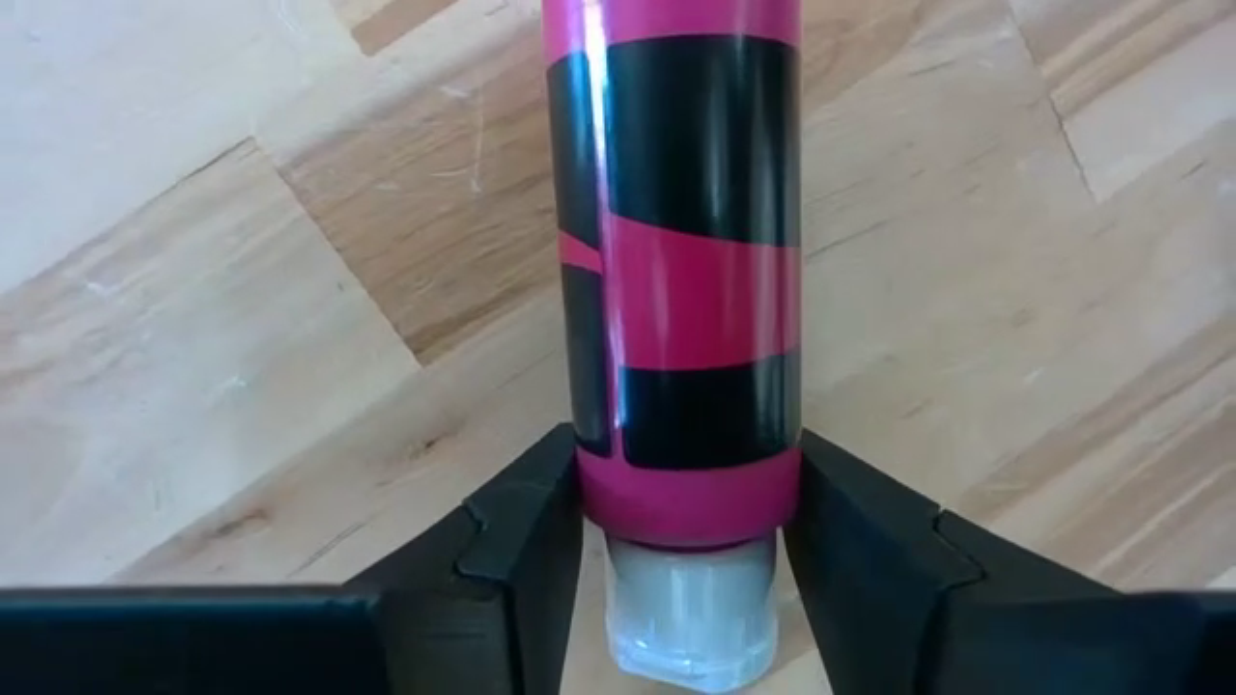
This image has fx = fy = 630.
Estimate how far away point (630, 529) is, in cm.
8.3
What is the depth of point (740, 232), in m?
0.07
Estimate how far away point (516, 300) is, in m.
0.09
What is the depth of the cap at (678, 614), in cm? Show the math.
True size ≈ 2.4 cm
Edges: (607, 615), (775, 613)
Apparent size = sqrt((775 - 607)^2 + (615 - 613)^2) = 168 px
Depth = focal length * true size / apparent size = 630 * 2.4 / 168 = 9.0 cm
